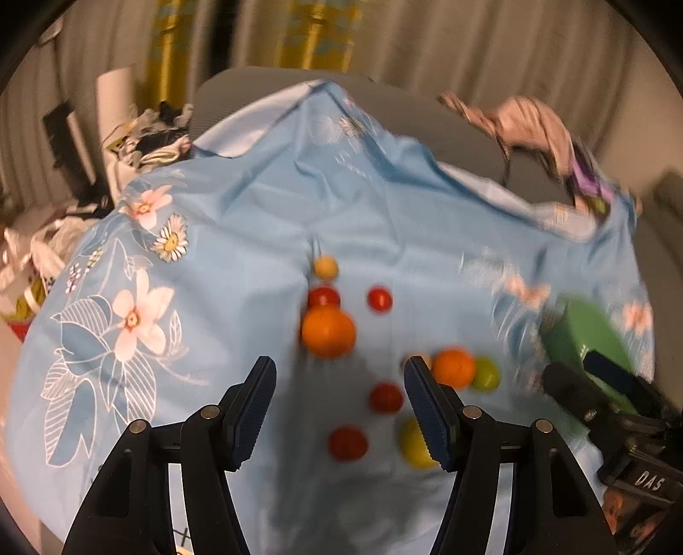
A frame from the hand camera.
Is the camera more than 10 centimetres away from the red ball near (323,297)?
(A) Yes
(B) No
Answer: A
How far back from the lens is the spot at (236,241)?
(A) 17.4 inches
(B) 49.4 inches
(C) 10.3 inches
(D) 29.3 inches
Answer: C
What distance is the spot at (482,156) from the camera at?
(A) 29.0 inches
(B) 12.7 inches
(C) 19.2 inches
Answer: C
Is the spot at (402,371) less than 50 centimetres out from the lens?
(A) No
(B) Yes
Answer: B
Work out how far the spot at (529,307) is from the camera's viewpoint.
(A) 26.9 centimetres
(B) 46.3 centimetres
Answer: A
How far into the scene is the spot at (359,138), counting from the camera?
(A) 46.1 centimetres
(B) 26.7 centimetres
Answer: A
